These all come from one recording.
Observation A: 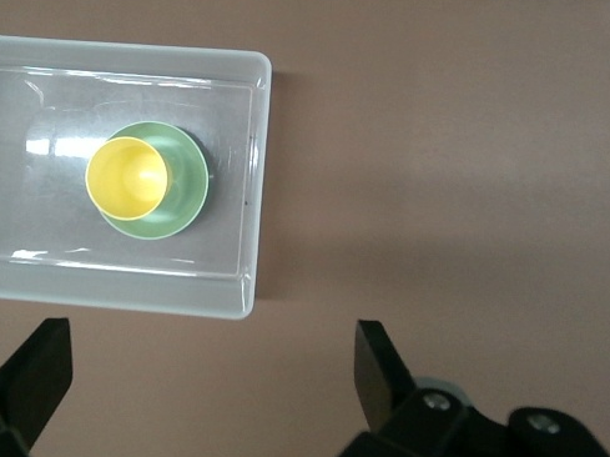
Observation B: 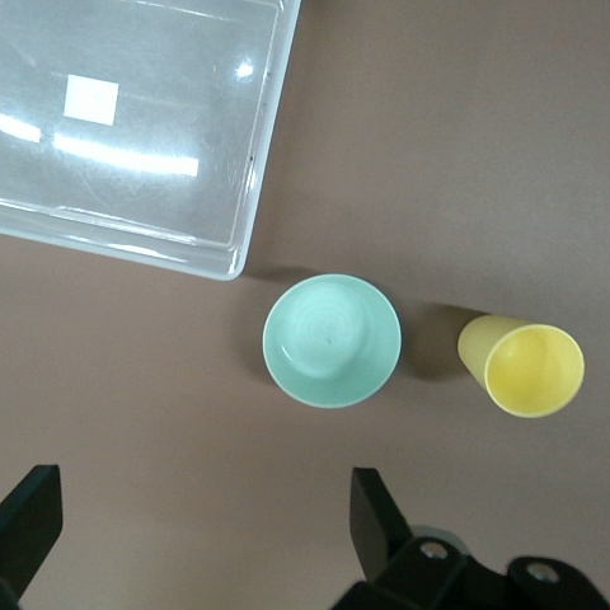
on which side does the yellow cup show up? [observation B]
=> right
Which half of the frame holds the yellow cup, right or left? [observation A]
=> left
